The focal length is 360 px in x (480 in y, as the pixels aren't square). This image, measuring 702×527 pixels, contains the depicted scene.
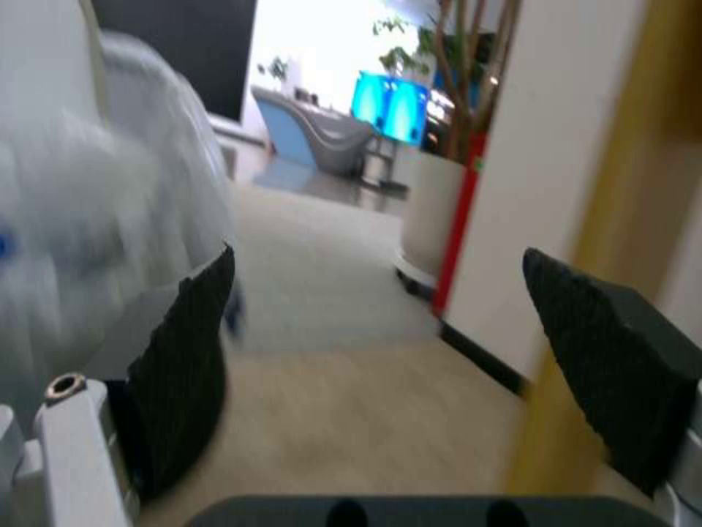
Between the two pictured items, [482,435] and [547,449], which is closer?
[547,449]

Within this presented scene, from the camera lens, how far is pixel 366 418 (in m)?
0.714

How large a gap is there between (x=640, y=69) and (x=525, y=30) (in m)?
0.893

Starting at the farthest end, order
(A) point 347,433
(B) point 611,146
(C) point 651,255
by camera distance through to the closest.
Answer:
1. (A) point 347,433
2. (C) point 651,255
3. (B) point 611,146

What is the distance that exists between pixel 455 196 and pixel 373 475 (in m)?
1.174

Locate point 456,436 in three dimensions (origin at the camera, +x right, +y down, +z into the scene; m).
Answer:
(0.224, 0.275, 0.747)

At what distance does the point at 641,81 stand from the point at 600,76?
0.734 metres

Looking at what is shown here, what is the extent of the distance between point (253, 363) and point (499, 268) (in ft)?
2.621

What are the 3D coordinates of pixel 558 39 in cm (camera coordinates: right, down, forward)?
(60.1, -48.5, 101.3)

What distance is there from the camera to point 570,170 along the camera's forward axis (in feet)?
3.211

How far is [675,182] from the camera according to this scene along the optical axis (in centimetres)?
45.9

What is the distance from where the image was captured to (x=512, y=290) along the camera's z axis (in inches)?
43.16

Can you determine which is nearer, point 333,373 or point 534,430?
point 534,430

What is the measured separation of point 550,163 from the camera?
102.2 centimetres

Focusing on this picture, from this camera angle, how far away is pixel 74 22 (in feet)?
0.881

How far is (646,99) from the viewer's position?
0.342 meters

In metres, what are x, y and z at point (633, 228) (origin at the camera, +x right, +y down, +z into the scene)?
(0.326, -0.030, 0.402)

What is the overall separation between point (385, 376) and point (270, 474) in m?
0.391

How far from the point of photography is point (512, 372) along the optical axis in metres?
1.072

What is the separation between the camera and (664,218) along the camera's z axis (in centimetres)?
46.9

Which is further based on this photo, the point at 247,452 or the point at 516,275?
the point at 516,275

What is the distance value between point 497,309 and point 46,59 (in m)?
1.139

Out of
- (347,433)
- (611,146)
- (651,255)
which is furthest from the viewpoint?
(347,433)
